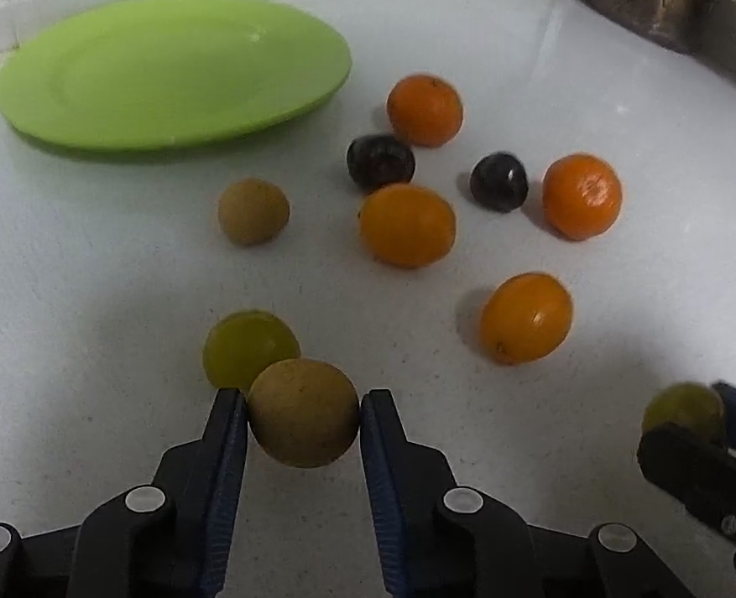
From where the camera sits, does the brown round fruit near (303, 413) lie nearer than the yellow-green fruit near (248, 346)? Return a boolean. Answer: true
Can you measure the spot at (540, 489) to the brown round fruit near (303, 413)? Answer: 8.7 cm
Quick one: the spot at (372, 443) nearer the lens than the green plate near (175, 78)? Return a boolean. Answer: true
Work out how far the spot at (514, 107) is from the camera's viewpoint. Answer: 32.1 cm
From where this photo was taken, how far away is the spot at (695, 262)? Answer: 24.9 cm
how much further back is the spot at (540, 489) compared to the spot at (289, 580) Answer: 2.9 cm
